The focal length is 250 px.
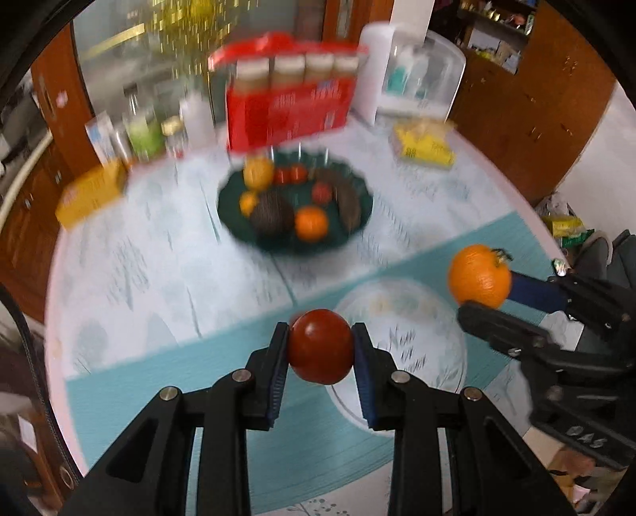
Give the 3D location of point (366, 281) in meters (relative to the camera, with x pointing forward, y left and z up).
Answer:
(0.319, -0.066, -0.017)

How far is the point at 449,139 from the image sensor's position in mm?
576

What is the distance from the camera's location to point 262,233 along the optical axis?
302 millimetres

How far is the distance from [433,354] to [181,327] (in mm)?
319

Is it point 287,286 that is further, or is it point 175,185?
point 175,185

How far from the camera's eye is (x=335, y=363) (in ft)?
0.33

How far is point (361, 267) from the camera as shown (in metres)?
0.33

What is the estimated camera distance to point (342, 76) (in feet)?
1.21

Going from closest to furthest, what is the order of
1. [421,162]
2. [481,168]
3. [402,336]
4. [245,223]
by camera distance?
[402,336], [245,223], [421,162], [481,168]

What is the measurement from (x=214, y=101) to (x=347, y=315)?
0.59 metres

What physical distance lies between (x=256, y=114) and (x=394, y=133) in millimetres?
303

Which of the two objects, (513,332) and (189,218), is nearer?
(513,332)

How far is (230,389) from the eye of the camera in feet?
0.23

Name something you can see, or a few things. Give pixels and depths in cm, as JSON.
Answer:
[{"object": "table", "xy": [131, 254], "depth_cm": 30.7}, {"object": "red tomato", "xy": [320, 346], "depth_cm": 10.0}, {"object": "dark green tray", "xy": [359, 190], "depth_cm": 37.7}, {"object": "red box", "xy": [286, 106], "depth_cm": 37.1}]

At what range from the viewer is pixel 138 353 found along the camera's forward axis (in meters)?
0.24

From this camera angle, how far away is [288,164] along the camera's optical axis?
0.41 meters

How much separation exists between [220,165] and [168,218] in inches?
5.89

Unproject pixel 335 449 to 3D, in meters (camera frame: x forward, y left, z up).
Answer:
(0.213, -0.021, -0.196)
